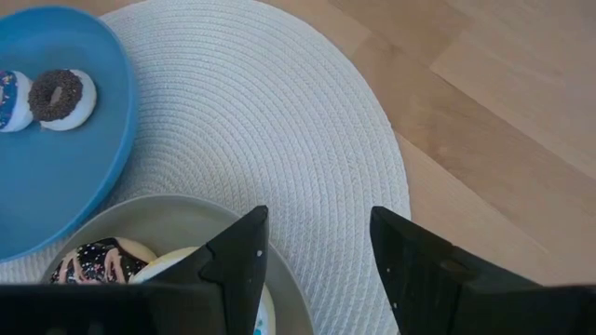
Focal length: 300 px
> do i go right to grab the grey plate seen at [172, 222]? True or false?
False
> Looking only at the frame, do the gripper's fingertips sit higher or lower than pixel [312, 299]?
In the frame, the gripper's fingertips appear higher than pixel [312, 299].
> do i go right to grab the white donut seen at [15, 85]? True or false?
False
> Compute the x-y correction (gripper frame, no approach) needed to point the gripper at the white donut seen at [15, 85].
It's 0.231 m to the left and 0.035 m up.
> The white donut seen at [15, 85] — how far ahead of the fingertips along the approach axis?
About 0.143 m along the axis.
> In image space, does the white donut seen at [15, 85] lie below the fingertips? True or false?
False.
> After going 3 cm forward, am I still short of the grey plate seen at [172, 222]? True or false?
True
